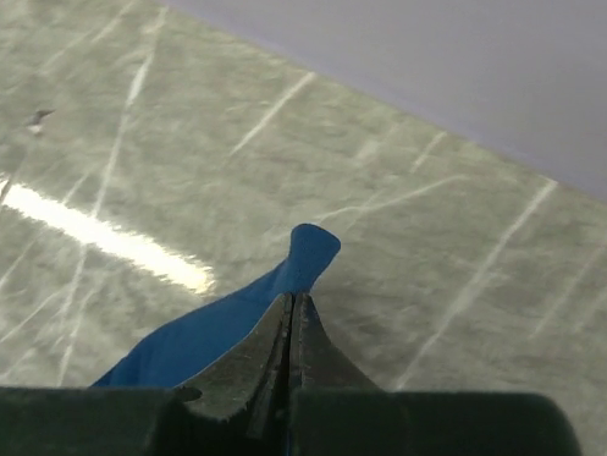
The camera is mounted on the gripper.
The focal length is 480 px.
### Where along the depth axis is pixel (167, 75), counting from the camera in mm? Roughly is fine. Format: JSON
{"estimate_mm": 273}

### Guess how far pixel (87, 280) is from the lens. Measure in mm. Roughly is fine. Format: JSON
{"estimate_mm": 255}

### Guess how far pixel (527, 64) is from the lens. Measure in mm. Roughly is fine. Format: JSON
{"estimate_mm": 280}

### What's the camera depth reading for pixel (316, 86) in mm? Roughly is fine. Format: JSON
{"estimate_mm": 275}

